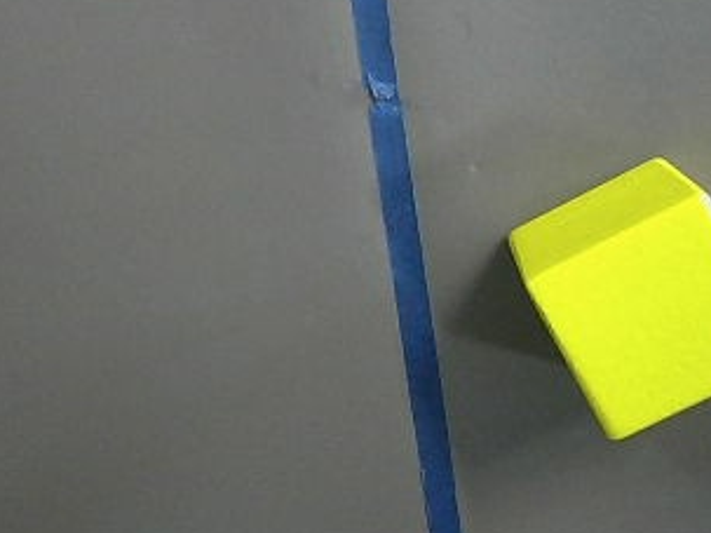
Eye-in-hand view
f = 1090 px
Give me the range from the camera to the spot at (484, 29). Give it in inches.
12.0
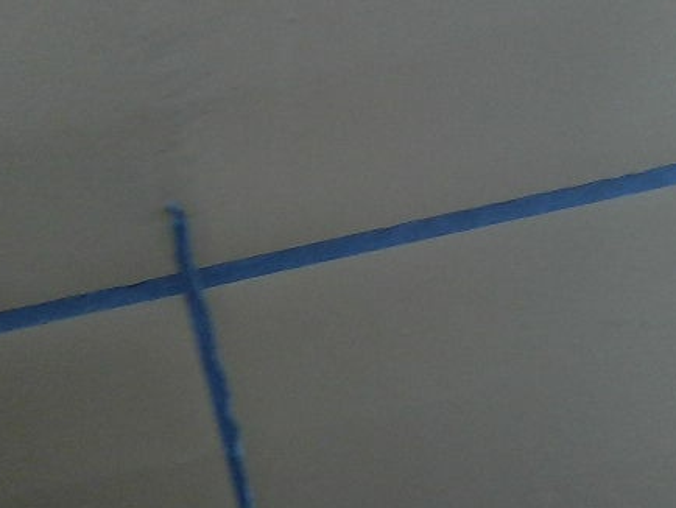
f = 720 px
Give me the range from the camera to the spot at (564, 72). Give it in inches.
13.3
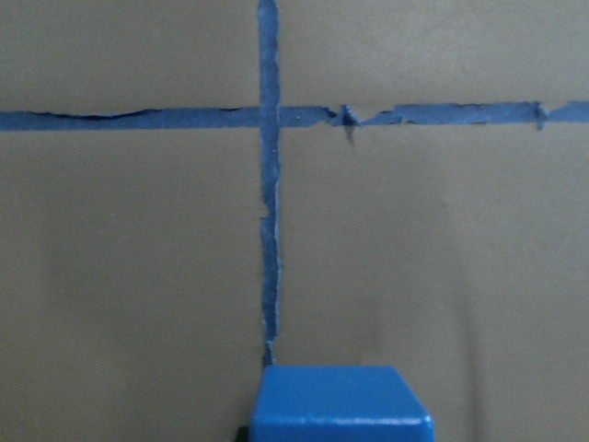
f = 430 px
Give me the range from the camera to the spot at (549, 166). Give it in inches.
7.7
